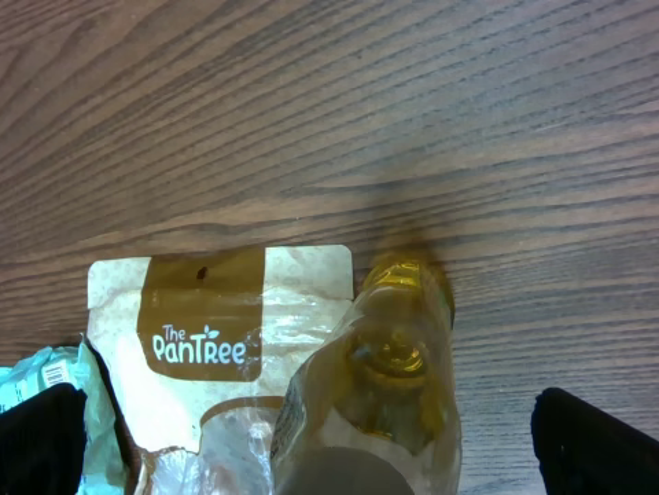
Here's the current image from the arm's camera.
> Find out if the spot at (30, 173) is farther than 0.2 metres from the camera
yes
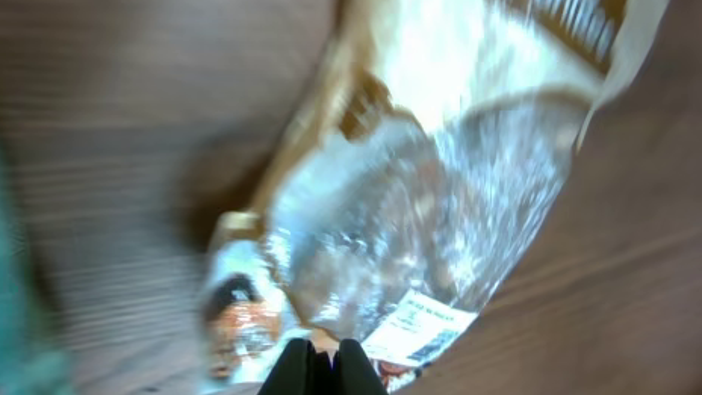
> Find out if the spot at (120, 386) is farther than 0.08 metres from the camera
yes
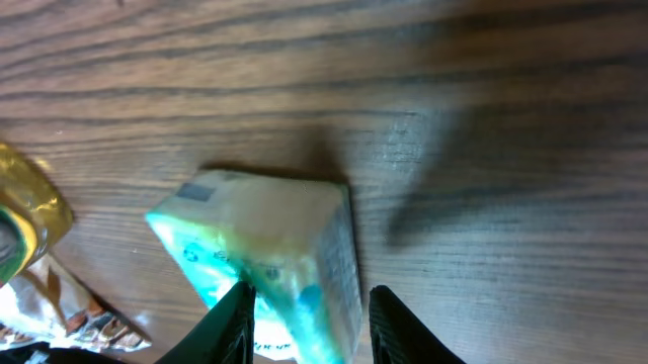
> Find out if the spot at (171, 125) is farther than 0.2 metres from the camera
no
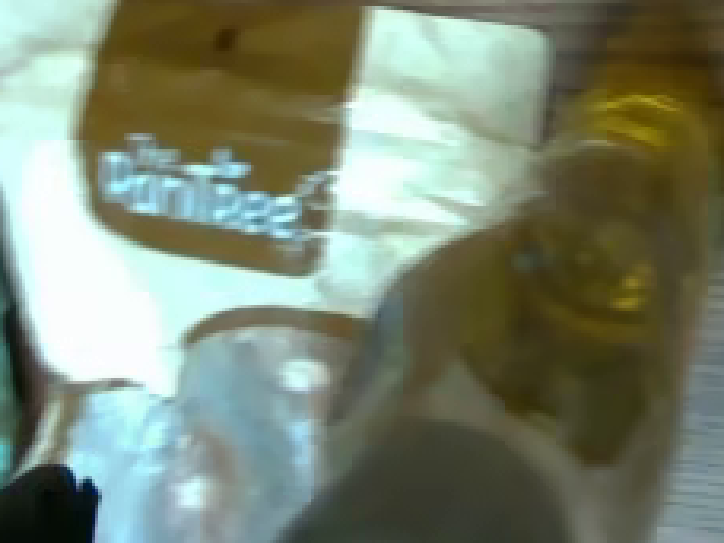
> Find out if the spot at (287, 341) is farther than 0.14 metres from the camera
yes
